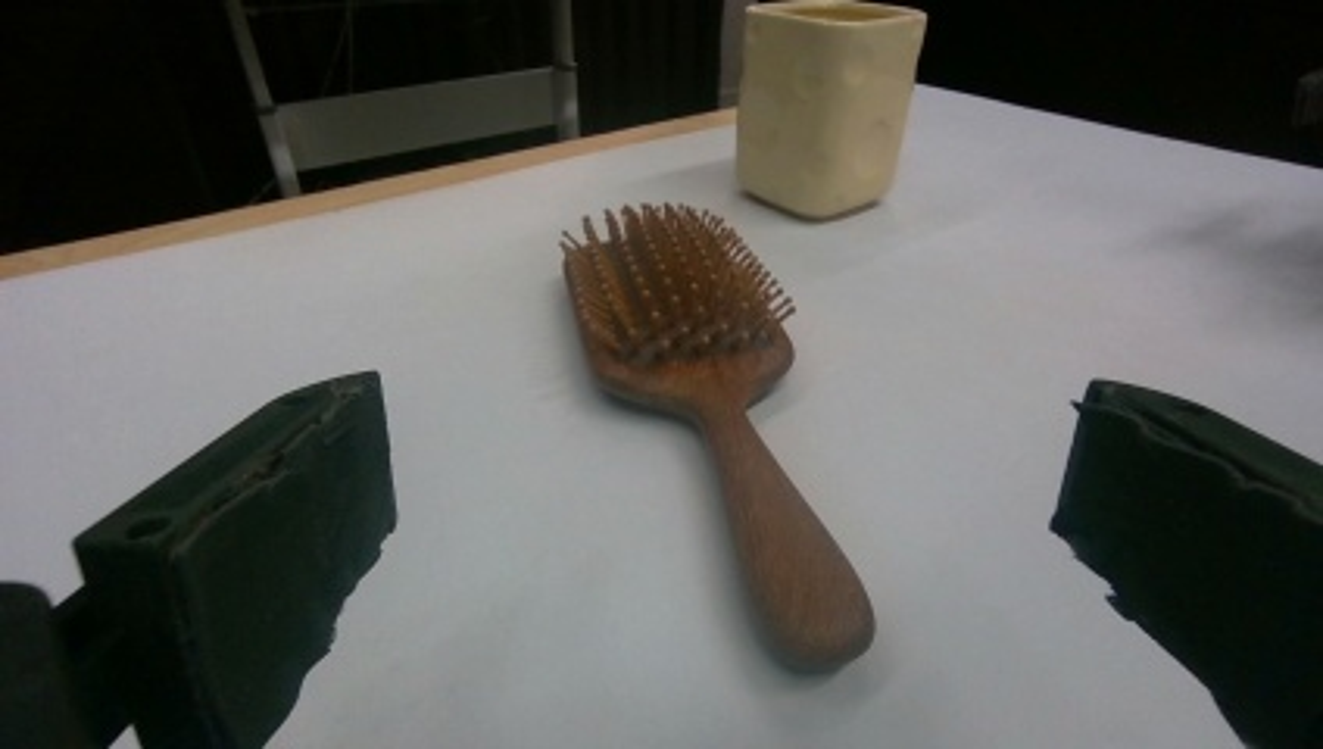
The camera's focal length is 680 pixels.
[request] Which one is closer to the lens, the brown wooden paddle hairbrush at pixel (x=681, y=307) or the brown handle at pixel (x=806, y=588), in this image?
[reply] The brown handle
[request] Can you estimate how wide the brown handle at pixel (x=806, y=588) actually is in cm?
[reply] Approx. 2.5 centimeters
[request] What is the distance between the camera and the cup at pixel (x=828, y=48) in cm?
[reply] Approx. 35.4 centimeters
